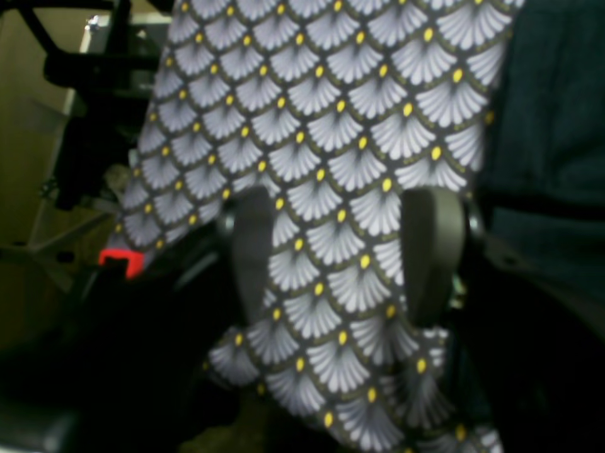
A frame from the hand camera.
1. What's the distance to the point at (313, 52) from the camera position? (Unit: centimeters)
20.0 centimeters
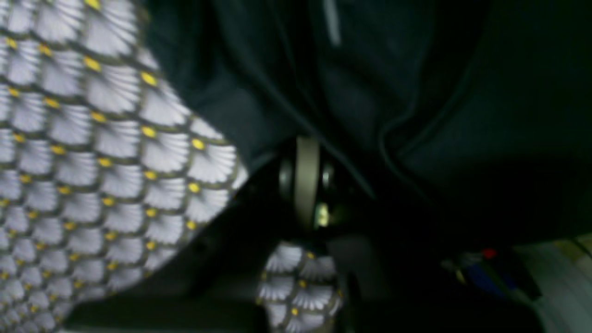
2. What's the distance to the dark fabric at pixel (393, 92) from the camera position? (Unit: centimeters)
10.7 centimeters
